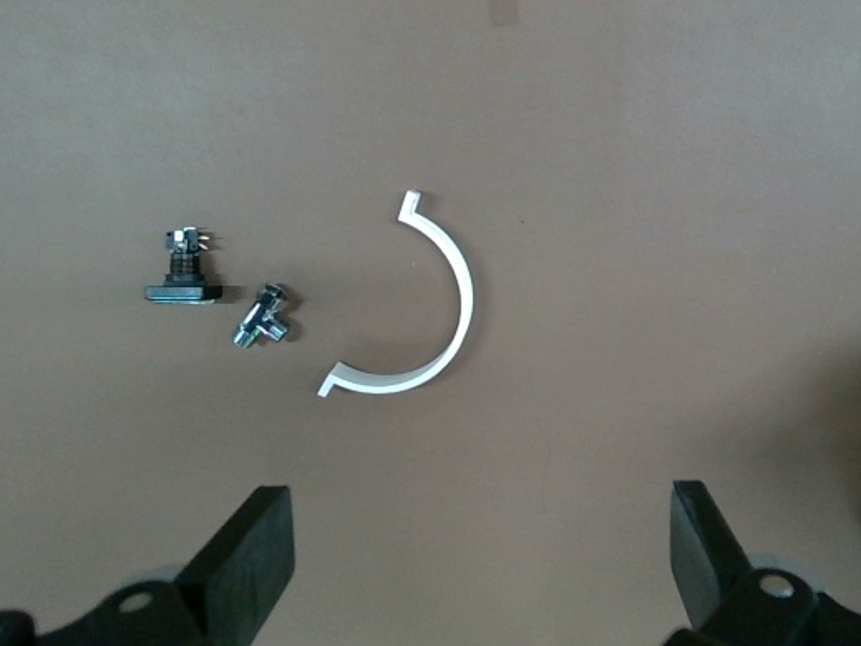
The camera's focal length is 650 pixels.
(1) Is the white clip leftwards compared to the claw? True or false?
Solution: true
